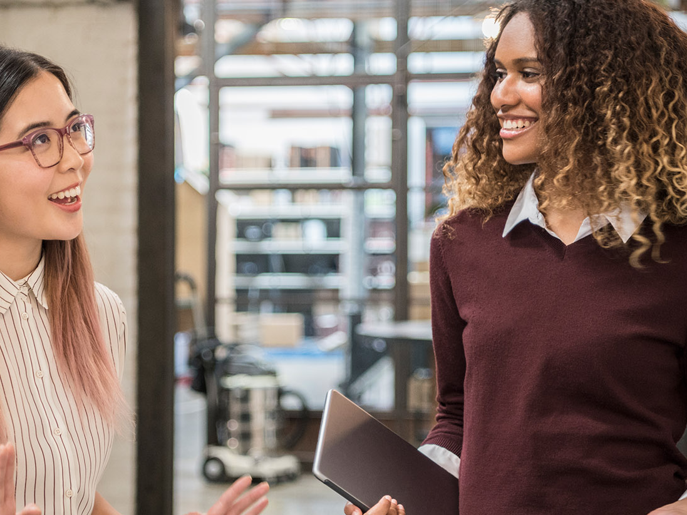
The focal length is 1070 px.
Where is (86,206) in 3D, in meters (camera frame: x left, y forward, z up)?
(1.25, 5.19, 0.25)

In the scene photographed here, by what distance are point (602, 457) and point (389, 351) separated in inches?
268

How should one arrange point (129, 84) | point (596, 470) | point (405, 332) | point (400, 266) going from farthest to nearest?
1. point (400, 266)
2. point (405, 332)
3. point (129, 84)
4. point (596, 470)

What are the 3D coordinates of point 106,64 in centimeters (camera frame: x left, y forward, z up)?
(115, 518, 94)

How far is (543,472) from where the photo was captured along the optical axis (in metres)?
1.43

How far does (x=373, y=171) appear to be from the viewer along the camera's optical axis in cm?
826

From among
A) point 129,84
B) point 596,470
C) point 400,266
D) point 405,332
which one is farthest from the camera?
point 400,266

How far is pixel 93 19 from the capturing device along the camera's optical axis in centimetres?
518

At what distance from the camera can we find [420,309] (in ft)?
26.7

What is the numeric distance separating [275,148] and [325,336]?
5.04 feet

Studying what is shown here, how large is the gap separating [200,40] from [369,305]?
2473 millimetres

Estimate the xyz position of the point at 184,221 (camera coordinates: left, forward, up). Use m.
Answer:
(1.92, 12.88, 0.43)

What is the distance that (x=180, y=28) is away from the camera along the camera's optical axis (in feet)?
20.7

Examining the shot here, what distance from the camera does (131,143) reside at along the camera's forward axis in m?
5.16

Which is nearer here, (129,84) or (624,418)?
(624,418)

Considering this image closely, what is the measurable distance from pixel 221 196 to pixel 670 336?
23.3 ft

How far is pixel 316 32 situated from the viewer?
8.31m

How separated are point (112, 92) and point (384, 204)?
341 cm

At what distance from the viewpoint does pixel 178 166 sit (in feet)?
33.6

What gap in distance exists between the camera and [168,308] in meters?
5.16

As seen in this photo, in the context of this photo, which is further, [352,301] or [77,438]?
[352,301]

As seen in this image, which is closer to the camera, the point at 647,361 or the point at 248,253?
the point at 647,361

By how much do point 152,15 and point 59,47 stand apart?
0.49 m
